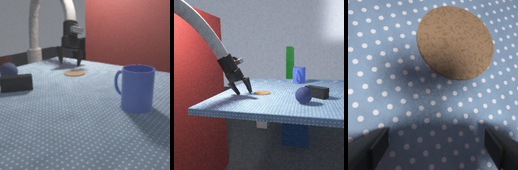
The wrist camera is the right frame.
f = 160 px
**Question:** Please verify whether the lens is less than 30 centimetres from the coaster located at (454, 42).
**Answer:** Yes

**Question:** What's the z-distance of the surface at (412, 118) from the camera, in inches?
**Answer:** Approximately 6 inches

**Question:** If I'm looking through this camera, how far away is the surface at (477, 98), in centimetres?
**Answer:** Approximately 17 centimetres

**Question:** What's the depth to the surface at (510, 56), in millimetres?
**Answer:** Approximately 198 millimetres

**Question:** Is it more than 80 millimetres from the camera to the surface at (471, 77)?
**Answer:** Yes

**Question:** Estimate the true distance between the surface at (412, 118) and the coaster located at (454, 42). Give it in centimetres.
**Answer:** Approximately 9 centimetres

